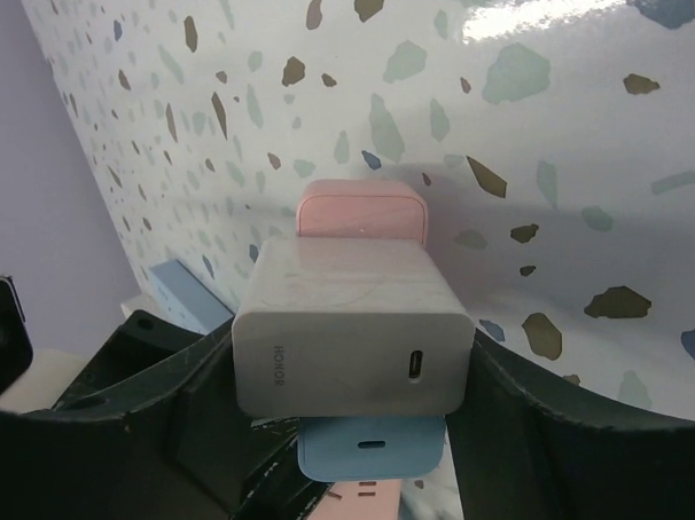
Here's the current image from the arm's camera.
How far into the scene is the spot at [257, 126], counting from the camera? 9.5 in
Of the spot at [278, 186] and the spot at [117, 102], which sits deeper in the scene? the spot at [117, 102]
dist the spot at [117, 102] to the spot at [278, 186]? 8.7 in
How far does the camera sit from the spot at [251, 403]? 3.4 in
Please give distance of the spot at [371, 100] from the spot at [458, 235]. 2.5 in
